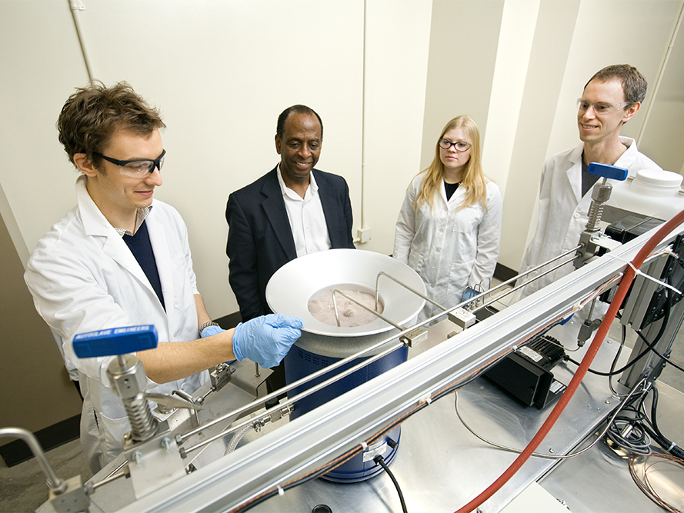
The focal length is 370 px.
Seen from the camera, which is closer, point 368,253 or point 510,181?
point 368,253

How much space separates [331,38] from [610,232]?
2055mm

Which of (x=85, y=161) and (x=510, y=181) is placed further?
(x=510, y=181)

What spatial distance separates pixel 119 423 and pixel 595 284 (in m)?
1.32

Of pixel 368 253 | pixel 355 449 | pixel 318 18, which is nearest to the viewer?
pixel 355 449

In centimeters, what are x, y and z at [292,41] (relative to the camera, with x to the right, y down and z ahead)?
(-30, -132, 223)

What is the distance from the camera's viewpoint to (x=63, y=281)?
0.85 metres

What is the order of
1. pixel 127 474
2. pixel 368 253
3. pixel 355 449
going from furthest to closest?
pixel 368 253, pixel 355 449, pixel 127 474

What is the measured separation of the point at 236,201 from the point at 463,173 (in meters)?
1.15

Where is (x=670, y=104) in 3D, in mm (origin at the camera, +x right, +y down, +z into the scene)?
(2877, -1339, 3348)

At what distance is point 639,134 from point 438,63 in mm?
1804

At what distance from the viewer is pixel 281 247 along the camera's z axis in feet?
5.35

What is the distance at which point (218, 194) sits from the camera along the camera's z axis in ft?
7.40

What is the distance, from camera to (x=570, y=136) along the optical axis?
2.77 metres

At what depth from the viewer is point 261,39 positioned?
2116mm

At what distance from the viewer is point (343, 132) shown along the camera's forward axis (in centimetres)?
269

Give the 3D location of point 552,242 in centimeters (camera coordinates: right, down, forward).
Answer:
(102, -7, 183)

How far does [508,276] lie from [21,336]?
348 centimetres

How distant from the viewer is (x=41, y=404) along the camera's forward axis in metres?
1.83

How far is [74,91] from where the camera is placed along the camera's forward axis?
5.47 feet

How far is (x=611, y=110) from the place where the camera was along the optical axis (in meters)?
1.56

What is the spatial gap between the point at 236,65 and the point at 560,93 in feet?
7.22

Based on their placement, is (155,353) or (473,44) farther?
(473,44)
